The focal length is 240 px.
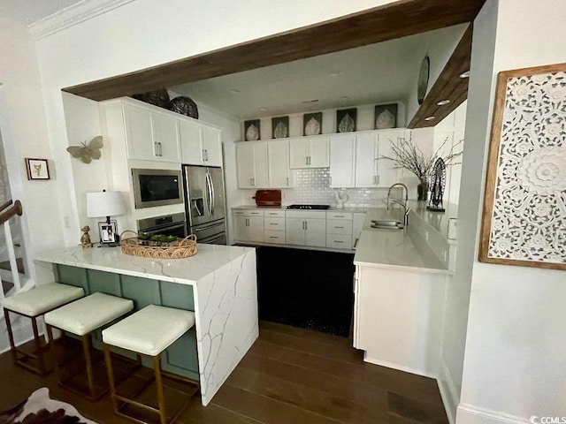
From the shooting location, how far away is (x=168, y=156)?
2.92 meters

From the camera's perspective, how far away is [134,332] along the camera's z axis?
1.31 meters

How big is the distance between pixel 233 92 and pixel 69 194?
2.40 meters

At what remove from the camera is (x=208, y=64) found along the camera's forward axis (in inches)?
66.6

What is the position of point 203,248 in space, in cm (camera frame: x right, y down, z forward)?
(-66, 31, 203)

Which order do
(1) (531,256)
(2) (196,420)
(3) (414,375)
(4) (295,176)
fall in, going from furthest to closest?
(4) (295,176) > (3) (414,375) > (2) (196,420) > (1) (531,256)

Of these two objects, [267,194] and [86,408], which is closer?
[86,408]

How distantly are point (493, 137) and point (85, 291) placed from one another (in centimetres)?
291

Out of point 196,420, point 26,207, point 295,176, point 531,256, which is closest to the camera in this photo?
point 531,256

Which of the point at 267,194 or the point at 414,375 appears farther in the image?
the point at 267,194

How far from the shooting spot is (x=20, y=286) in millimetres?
2115

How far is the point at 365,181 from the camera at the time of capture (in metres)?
4.31

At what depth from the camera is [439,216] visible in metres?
2.03

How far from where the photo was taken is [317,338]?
2.10 meters

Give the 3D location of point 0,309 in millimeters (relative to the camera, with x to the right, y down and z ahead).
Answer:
(-2313, 800, 1980)

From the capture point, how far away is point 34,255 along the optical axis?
2.07m

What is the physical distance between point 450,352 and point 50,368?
2793 mm

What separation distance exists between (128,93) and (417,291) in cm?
286

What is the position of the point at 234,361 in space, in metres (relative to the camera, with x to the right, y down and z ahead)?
(-0.36, 1.11, 1.80)

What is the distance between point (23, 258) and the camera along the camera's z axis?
2.18 metres

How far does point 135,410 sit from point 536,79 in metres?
2.66

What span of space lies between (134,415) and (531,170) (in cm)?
243

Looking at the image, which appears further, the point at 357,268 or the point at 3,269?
the point at 3,269
